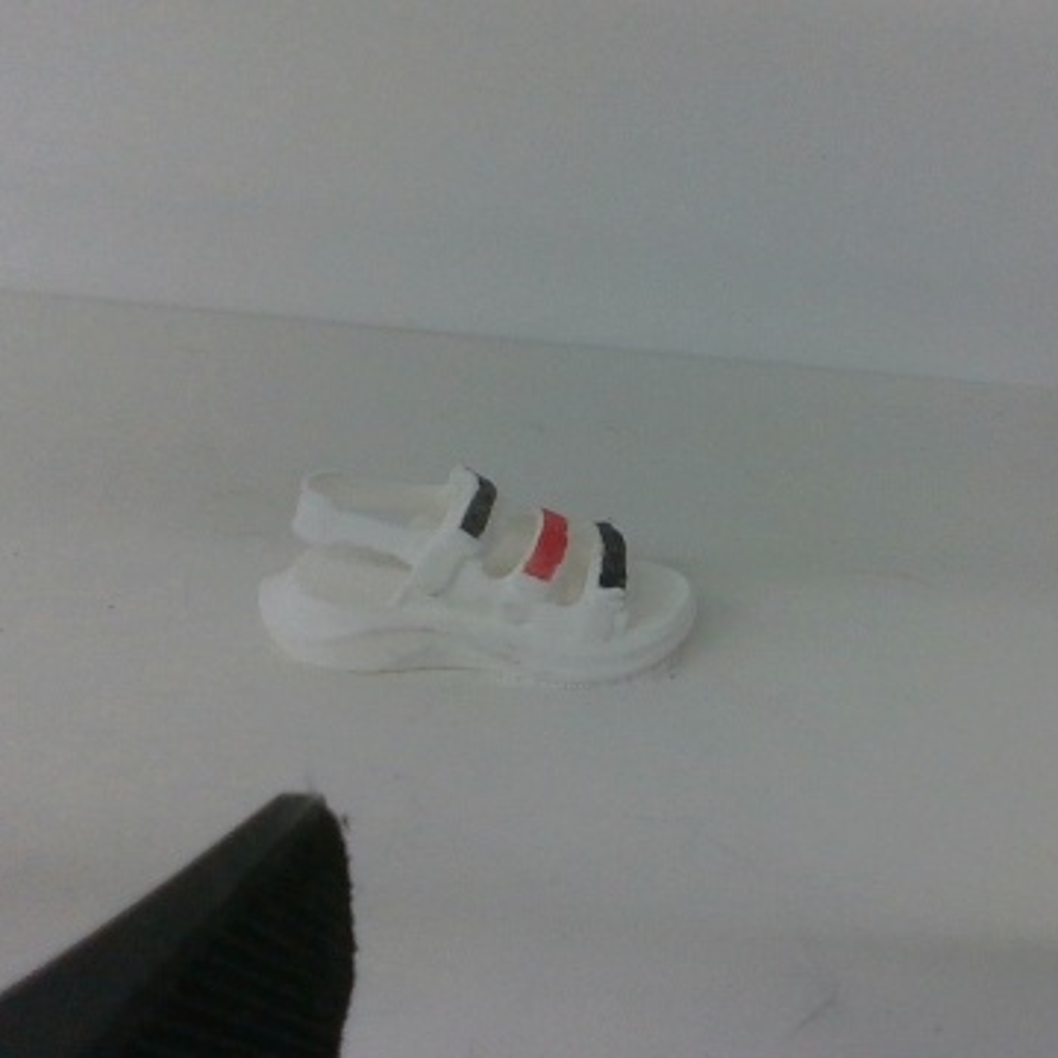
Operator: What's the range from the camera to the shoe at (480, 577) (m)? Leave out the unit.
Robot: 0.412
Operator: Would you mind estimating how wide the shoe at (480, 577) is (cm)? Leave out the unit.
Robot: 6.1
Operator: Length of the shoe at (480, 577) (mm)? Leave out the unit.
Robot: 130
